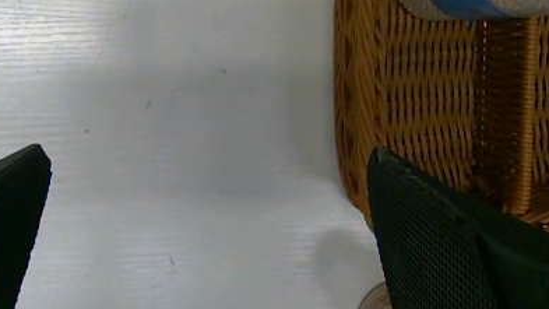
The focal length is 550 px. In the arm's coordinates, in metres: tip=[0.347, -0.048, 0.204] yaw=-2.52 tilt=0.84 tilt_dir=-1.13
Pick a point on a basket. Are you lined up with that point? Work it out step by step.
Basket: pixel (498, 136)
Spot straight below the gripper: (156, 101)
Error right in the image: about 0.214 m
Error up in the image: about -0.021 m
Image right, in the arm's axes = (cos(yaw), sin(yaw)) = (cos(-2.52), sin(-2.52)) = (-0.813, -0.582)
Image up, in the arm's axes = (-sin(yaw), cos(yaw)) = (0.582, -0.813)
Move = error right * image right + error up * image up = 0.214 * (-0.813, -0.582) + (-0.021) * (0.582, -0.813) = (-0.186, -0.107) m
Target = tip + move = (0.347, -0.048) + (-0.186, -0.107) = (0.161, -0.155) m
Distance to move = sqrt((-0.186)^2 + (-0.107)^2) = 0.215 m
Lined up (within 0.02 m)? 0.215 >= 0.02, so no
